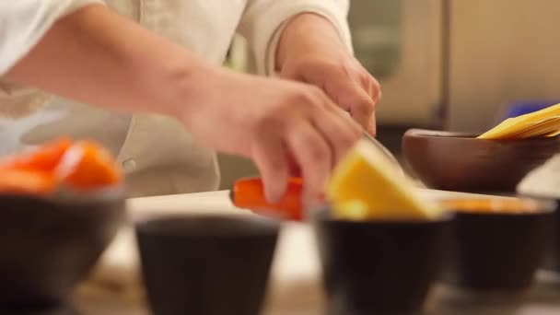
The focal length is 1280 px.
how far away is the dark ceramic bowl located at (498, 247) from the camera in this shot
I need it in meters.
0.878 meters
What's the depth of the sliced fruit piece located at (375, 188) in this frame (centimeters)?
82.6 centimeters
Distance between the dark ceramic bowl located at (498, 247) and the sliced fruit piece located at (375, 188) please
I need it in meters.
0.110 meters
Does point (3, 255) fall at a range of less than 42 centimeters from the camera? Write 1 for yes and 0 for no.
0
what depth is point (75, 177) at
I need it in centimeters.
80.1 centimeters
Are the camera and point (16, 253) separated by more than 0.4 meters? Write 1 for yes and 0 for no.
1
